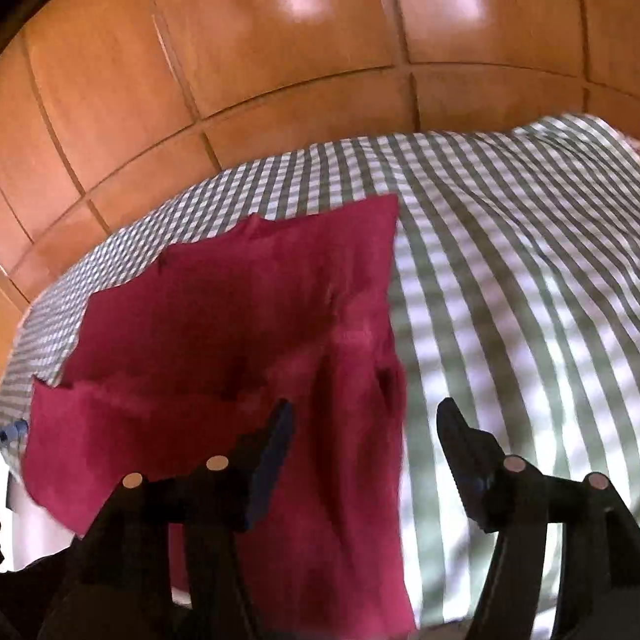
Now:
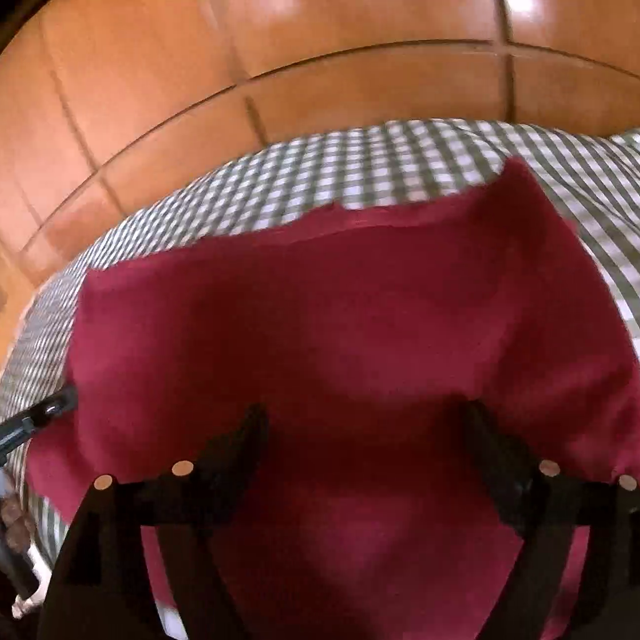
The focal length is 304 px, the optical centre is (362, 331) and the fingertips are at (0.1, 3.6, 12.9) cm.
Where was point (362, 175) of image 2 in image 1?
[282, 192]
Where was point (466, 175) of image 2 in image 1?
[352, 184]
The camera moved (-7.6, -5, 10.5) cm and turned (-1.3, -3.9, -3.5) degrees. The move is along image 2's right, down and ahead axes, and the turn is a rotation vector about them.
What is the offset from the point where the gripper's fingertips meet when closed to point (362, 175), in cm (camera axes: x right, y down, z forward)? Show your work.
Same point in image 1: (282, 192)
Lens distortion: too large to triangulate
Estimated depth ≈ 28.5 cm
Right of the camera ≈ -0.1 cm
Down from the camera ≈ -16.1 cm
Offset = (right, down, depth) − fingertips = (-0.1, -16.1, 28.5) − (0.1, 3.6, 12.9) = (-0.2, -19.7, 15.6) cm
Between the fingers? no
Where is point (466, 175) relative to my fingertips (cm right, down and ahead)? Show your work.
Same point in image 1: (352, 184)
Lens distortion: too large to triangulate
Estimated depth ≈ 24.9 cm
Right of the camera ≈ 9.8 cm
Down from the camera ≈ -14.8 cm
Offset = (right, down, depth) − fingertips = (9.8, -14.8, 24.9) − (0.1, 3.6, 12.9) = (9.7, -18.4, 12.0) cm
Between the fingers? no
